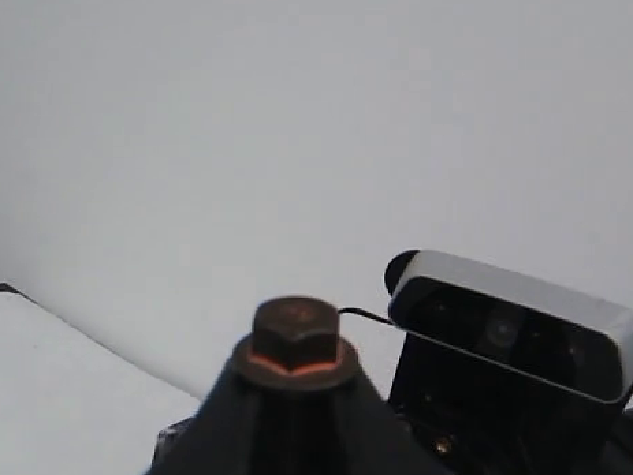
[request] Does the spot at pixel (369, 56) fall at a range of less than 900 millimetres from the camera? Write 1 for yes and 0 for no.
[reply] 1
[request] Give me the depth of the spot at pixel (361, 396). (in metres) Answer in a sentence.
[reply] The distance from the camera to the spot at pixel (361, 396) is 0.099 metres.
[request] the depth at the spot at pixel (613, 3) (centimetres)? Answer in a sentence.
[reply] The estimated depth of the spot at pixel (613, 3) from the camera is 52.4 centimetres.
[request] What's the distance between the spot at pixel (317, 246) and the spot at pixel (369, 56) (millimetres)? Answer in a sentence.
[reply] The straight-line distance between the spot at pixel (317, 246) and the spot at pixel (369, 56) is 182 millimetres.
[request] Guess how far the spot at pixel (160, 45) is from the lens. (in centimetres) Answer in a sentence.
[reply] Seen from the camera, the spot at pixel (160, 45) lies at a depth of 65.1 centimetres.
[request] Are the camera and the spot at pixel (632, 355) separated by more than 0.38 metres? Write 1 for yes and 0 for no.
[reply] 0
